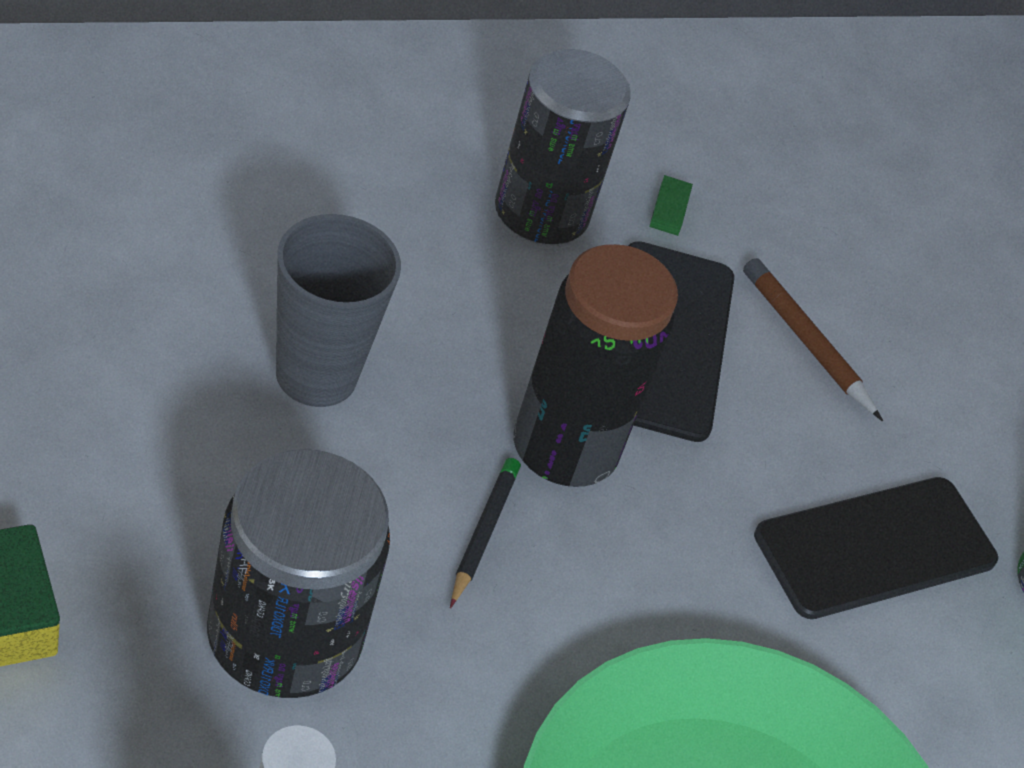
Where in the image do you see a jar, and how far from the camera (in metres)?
(297, 573), 1.028 metres

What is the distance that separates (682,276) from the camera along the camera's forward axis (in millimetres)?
1371

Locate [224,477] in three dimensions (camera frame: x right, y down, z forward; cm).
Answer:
(-16.8, 5.5, 120.3)

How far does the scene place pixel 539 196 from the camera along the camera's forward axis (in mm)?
1338

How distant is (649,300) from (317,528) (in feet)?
0.773

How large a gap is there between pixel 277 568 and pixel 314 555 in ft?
0.066

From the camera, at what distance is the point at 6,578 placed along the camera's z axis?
1089mm

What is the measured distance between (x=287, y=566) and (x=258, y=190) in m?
0.397

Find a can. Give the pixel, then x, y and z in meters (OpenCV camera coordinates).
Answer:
(561,146), at (0.031, -0.150, 1.302)

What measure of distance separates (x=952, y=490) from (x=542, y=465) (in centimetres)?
26.8

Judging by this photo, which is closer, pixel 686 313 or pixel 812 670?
pixel 812 670

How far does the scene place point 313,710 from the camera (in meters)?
1.117

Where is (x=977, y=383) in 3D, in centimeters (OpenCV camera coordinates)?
(31.1, 0.0, 137.4)

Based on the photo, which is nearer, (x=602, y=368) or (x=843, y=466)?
(x=602, y=368)

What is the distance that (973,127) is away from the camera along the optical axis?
1543 mm

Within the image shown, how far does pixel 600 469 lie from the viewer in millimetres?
1237

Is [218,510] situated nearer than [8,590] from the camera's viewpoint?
No

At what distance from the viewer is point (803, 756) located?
1157 millimetres

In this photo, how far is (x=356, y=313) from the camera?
117.3 cm
